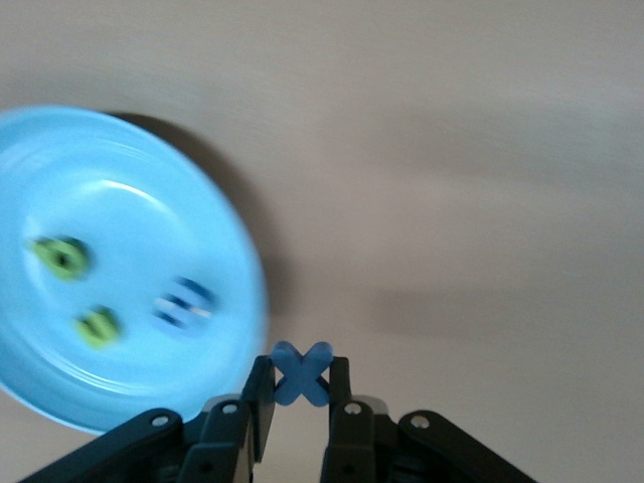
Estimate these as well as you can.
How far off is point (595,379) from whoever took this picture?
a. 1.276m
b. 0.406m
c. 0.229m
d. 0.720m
c. 0.229m
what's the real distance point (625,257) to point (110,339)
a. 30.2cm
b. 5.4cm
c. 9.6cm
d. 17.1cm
a. 30.2cm
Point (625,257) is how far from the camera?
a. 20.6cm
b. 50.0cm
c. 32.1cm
a. 20.6cm
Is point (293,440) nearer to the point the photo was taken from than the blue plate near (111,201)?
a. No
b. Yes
a. No
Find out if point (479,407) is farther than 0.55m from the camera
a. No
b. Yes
a. No
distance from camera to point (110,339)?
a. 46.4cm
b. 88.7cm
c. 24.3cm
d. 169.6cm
c. 24.3cm
